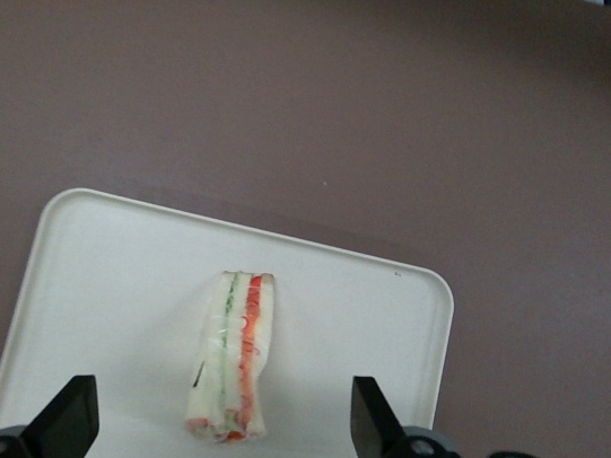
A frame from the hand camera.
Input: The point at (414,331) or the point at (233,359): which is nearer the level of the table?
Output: point at (414,331)
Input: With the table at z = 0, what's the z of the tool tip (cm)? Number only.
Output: 23.1
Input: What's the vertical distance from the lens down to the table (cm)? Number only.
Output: 39.9
